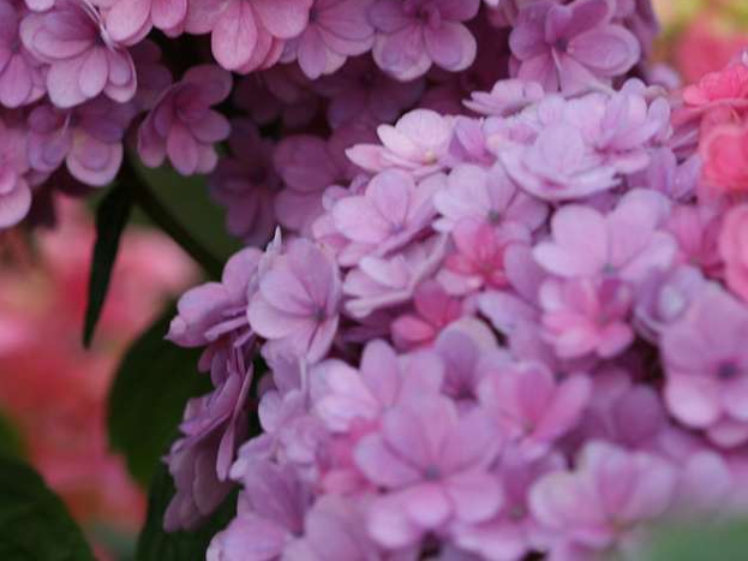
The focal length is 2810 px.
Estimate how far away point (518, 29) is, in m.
0.487
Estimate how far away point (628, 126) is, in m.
0.444
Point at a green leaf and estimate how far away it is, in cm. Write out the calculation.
Location: (150, 398)
Edges: (132, 476), (173, 306)
Size in pixels = √((173 - 132)² + (476 - 306)²) = 175 px
Physical size ≈ 3.4 cm
Distance = focal length × physical size / size in pixels = 2810 × 3.4 / 175 = 54.6 cm
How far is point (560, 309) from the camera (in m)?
0.416
